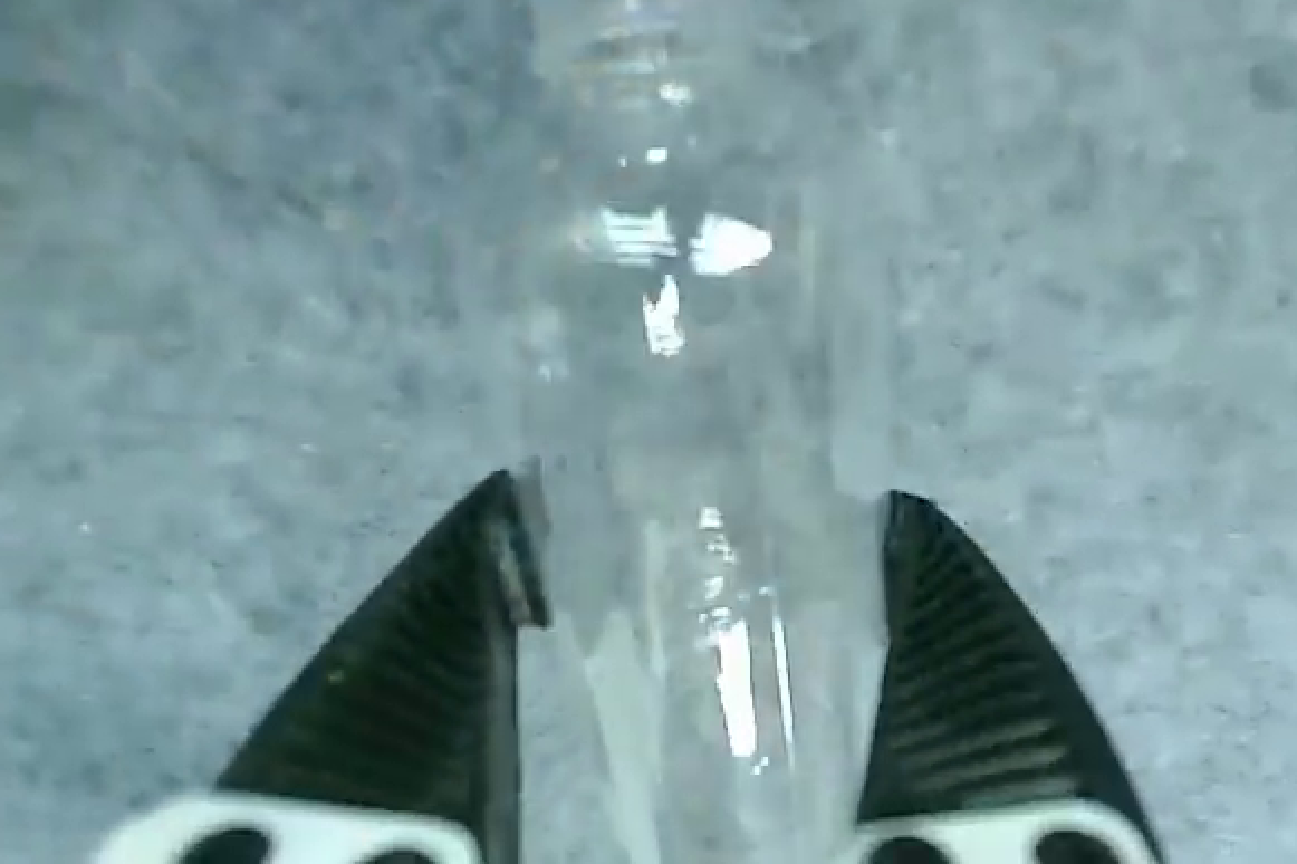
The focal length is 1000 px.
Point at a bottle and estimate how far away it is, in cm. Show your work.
Position in the image: (677, 244)
Endpoints: (524, 389), (875, 361)
Apparent size = √((875 − 524)² + (389 − 361)²) = 352 px
Physical size ≈ 4.7 cm
Distance = focal length × physical size ÷ apparent size = 1000 × 4.7 ÷ 352 = 13.4 cm
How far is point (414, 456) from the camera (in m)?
0.148
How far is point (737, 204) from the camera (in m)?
0.119
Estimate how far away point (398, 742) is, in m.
0.083
